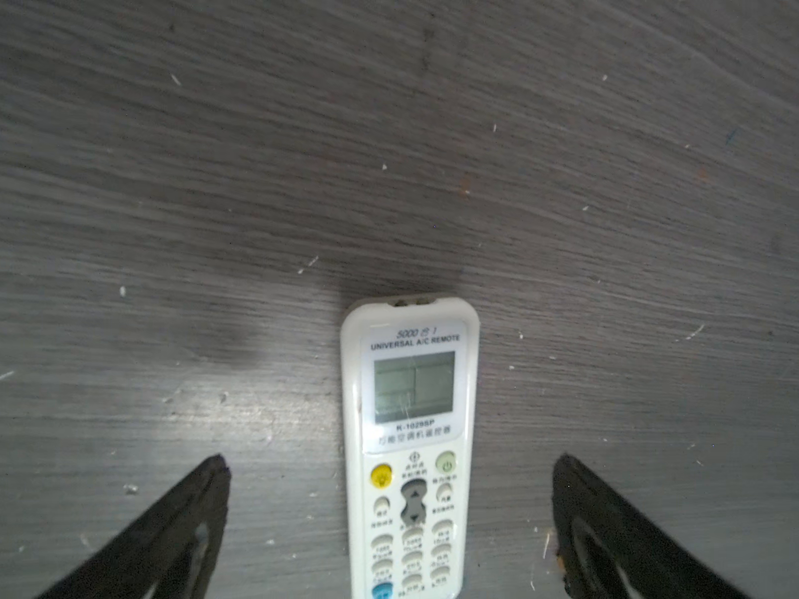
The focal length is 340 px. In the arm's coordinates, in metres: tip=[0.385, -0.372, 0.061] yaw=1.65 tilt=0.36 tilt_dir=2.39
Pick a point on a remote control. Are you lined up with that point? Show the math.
Remote control: at (408, 450)
Where the gripper would land: (364, 424)
Error right in the image ~ 0.017 m
Error up in the image ~ -0.013 m
Image right, in the arm's axes = (cos(yaw), sin(yaw)) = (cos(1.65), sin(1.65)) = (-0.079, 0.997)
Image up, in the arm's axes = (-sin(yaw), cos(yaw)) = (-0.997, -0.079)
Move = error right * image right + error up * image up = 0.017 * (-0.079, 0.997) + (-0.013) * (-0.997, -0.079) = (0.012, 0.018) m
Target = tip + move = (0.385, -0.372) + (0.012, 0.018) = (0.397, -0.354) m
Length of the move = sqrt(0.012**2 + 0.018**2) = 0.022 m
Lined up (within 0.02 m)? 0.022 >= 0.02, so no
